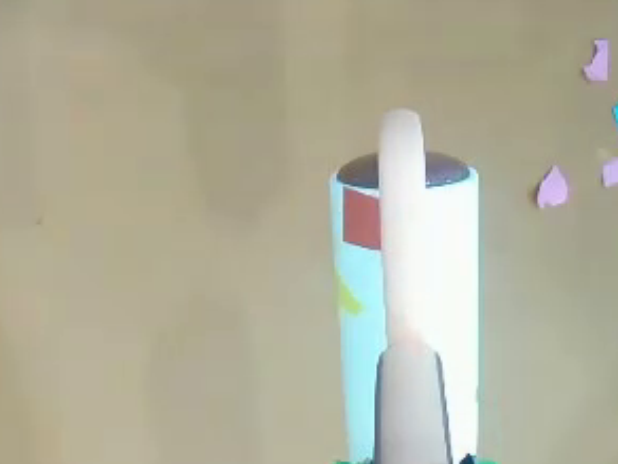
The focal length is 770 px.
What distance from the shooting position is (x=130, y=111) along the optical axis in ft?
1.059

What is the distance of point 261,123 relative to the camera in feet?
1.177

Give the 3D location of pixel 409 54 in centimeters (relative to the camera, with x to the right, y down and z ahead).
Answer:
(5.1, -9.4, 39.5)

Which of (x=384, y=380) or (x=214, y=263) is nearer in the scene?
(x=384, y=380)

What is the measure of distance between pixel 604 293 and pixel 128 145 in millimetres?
377

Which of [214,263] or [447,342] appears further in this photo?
[214,263]

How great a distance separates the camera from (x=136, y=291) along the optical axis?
343mm

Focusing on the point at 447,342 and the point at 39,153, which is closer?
the point at 447,342

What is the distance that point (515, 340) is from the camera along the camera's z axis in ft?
1.625

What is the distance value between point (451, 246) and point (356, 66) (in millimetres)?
212

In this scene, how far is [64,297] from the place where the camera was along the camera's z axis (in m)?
0.324

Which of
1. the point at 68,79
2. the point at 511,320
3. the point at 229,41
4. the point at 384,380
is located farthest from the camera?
the point at 511,320

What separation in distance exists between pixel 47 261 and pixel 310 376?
0.159 meters

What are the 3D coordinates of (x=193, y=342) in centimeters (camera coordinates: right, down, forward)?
(-5.6, 5.2, 36.5)

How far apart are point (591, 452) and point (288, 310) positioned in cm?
34.5

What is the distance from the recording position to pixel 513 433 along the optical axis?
0.520 metres

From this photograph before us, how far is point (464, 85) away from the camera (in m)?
0.421

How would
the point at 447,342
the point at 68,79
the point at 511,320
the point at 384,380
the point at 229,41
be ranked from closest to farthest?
the point at 384,380, the point at 447,342, the point at 68,79, the point at 229,41, the point at 511,320

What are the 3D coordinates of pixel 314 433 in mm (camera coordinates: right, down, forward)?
(2, 112, 418)

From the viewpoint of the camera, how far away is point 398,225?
6.71 inches

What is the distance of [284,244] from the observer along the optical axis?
381mm

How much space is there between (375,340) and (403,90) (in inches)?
9.16

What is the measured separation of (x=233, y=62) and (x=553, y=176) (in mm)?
237
